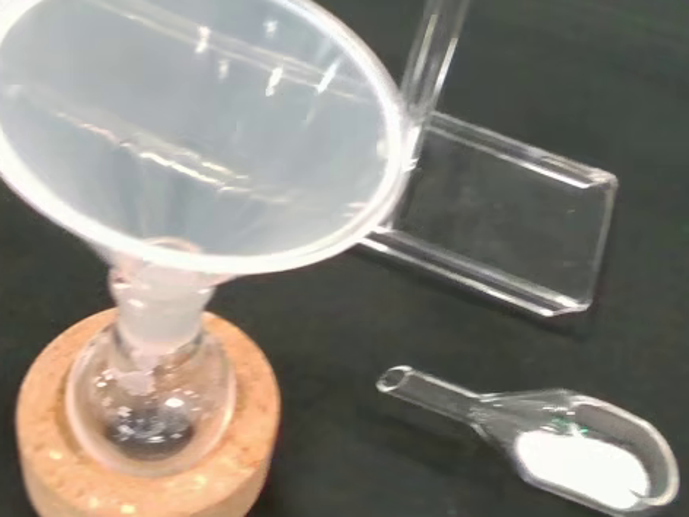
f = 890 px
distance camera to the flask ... 25.8 centimeters.
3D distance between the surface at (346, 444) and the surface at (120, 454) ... 8.4 centimeters.
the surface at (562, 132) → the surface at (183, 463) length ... 28.4 centimeters.
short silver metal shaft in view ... No.
